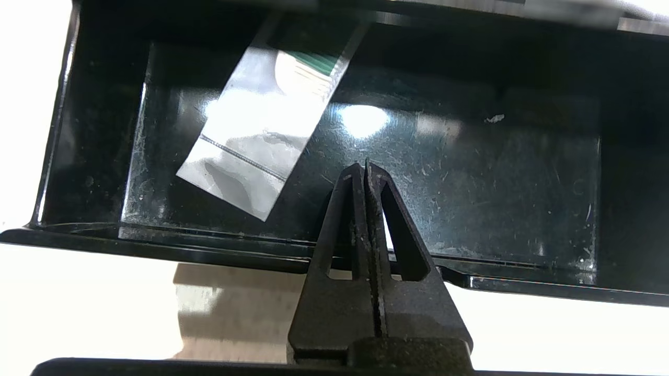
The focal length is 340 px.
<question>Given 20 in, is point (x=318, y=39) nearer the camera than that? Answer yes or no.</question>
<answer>Yes</answer>
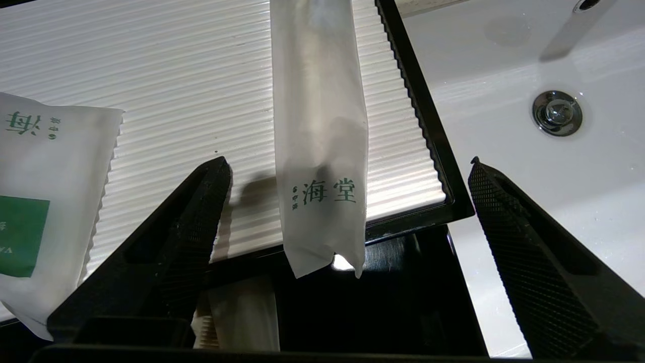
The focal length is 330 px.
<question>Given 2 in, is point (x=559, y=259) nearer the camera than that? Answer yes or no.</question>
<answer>No</answer>
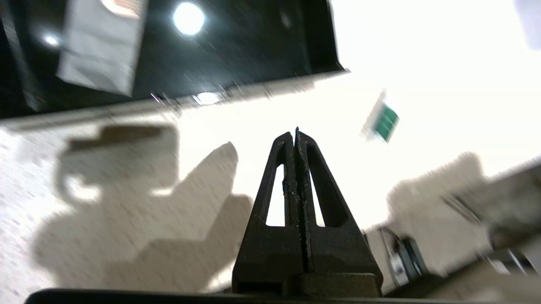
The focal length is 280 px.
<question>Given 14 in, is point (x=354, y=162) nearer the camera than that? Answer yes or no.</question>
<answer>Yes</answer>
